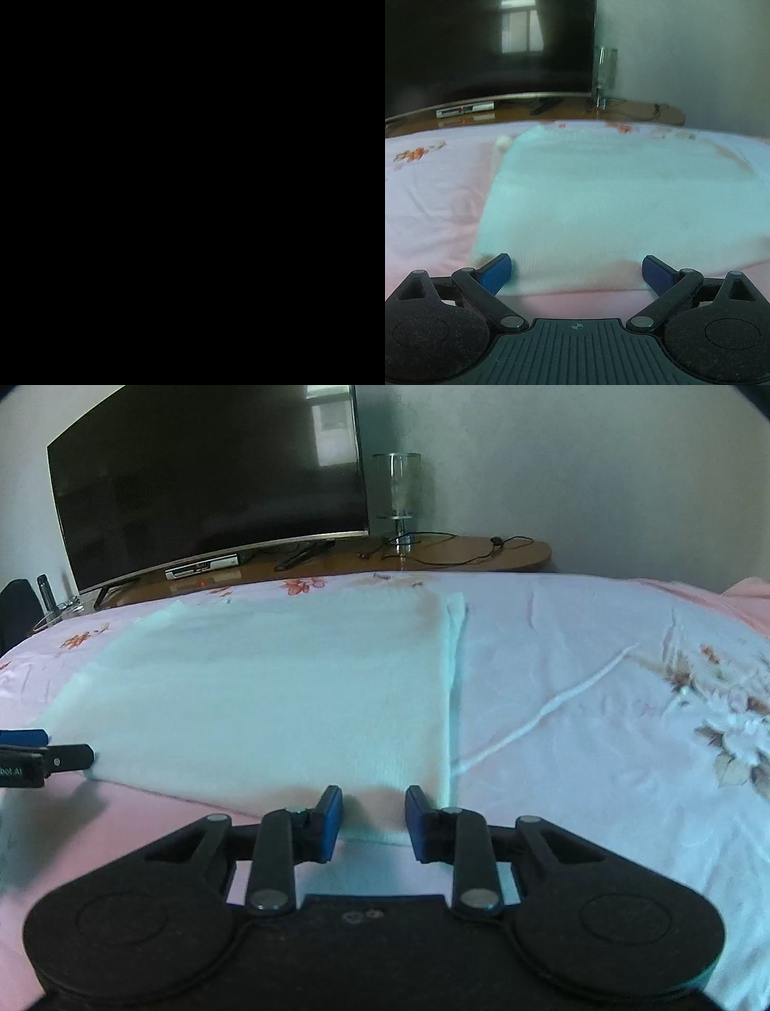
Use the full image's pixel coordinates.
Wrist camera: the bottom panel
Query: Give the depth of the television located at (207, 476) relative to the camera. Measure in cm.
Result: 77.1 centimetres
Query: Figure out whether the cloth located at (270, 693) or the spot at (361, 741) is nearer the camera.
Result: The spot at (361, 741)
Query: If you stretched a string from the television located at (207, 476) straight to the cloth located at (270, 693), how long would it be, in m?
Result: 0.905 metres
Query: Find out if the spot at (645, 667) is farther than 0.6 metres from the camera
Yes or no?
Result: No
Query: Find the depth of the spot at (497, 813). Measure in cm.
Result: 16.7 centimetres
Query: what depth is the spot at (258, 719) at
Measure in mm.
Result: 236 millimetres
